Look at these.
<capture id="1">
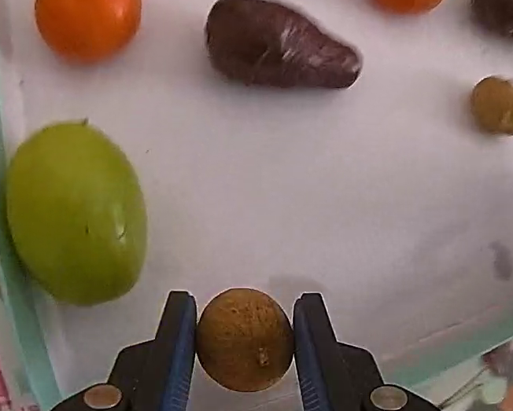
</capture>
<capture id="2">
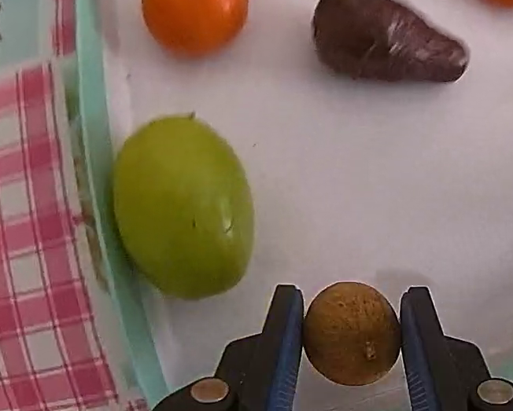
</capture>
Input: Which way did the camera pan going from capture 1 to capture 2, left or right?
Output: left
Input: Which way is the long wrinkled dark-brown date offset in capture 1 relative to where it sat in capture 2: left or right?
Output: left
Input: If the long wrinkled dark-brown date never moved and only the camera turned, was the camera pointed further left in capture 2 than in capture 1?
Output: yes
